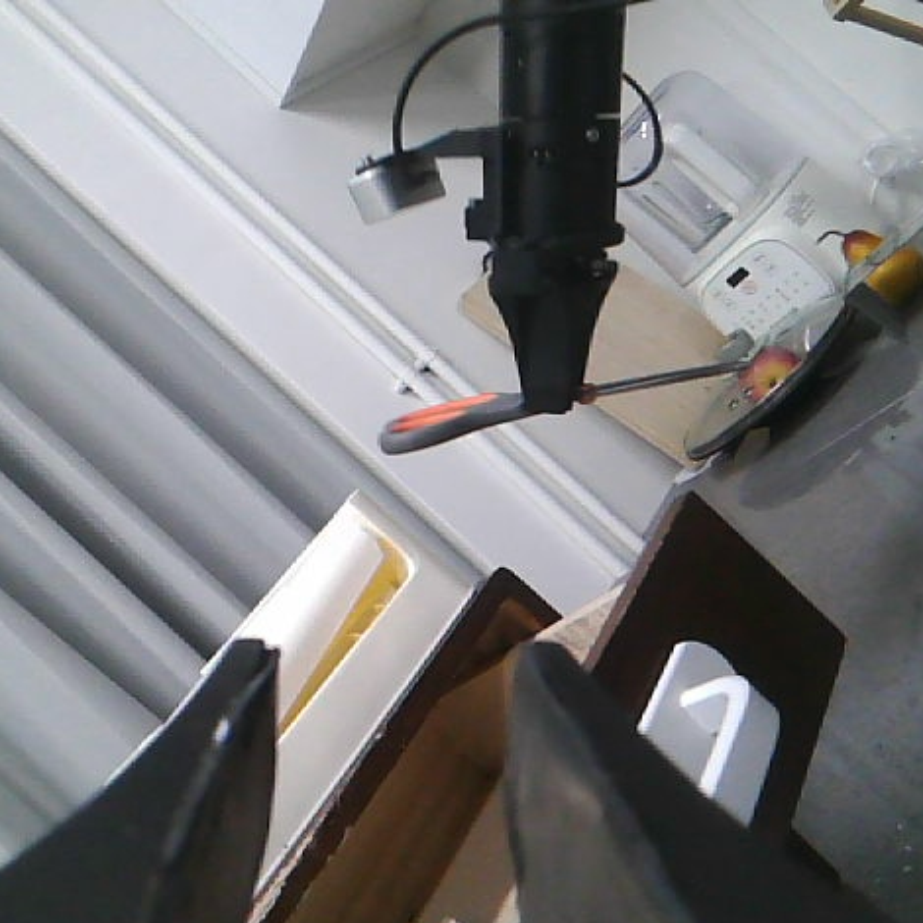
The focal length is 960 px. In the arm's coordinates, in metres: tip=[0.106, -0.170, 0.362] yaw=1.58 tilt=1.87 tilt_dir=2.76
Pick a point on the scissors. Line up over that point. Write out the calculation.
Scissors: pixel (513, 409)
Spot straight below the gripper: (518, 820)
Error right in the image ~ 0.115 m
Error up in the image ~ 0.352 m
Image right, in the arm's axes = (cos(yaw), sin(yaw)) = (cos(1.58), sin(1.58)) = (-0.009, 1.000)
Image up, in the arm's axes = (-sin(yaw), cos(yaw)) = (-1.000, -0.009)
Move = error right * image right + error up * image up = 0.115 * (-0.009, 1.000) + 0.352 * (-1.000, -0.009) = (-0.353, 0.112) m
Target = tip + move = (0.106, -0.170) + (-0.353, 0.112) = (-0.247, -0.058) m
Length of the move = sqrt((-0.353)**2 + 0.112**2) = 0.370 m
Lined up before moving (within 0.02 m)? 0.370 >= 0.02, so no
